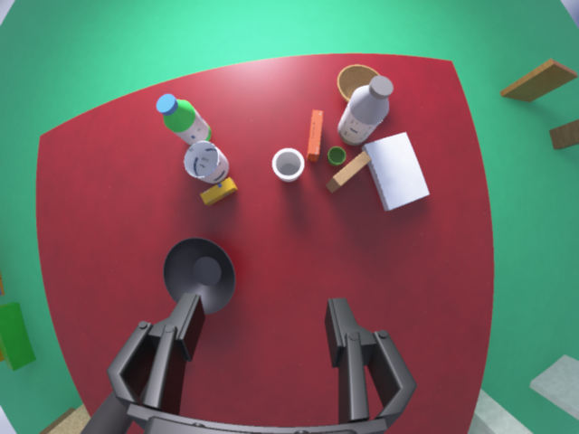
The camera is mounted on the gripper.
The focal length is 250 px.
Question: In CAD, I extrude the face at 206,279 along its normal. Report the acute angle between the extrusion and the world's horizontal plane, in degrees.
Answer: around 90 deg

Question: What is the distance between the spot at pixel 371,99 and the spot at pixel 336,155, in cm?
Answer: around 15.3 centimeters

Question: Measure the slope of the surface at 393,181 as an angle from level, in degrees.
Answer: around 0 deg

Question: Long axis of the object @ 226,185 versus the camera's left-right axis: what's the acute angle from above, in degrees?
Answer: around 28 deg

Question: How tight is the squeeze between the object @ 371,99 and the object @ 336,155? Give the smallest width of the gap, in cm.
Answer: around 2.3 centimeters

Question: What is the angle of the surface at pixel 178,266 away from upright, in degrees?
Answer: around 40 deg

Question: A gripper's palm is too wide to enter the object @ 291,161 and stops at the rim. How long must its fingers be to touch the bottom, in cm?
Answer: around 5.8 centimeters

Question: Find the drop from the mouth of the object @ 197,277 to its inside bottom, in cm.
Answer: around 5.0 centimeters

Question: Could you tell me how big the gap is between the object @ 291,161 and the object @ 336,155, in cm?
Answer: around 5.0 centimeters

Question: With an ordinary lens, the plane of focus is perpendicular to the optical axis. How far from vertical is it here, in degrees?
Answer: around 88 deg

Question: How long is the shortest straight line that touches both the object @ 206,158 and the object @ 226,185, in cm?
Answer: around 0.8 centimeters

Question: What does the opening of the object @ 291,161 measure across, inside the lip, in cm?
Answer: around 4.0 centimeters

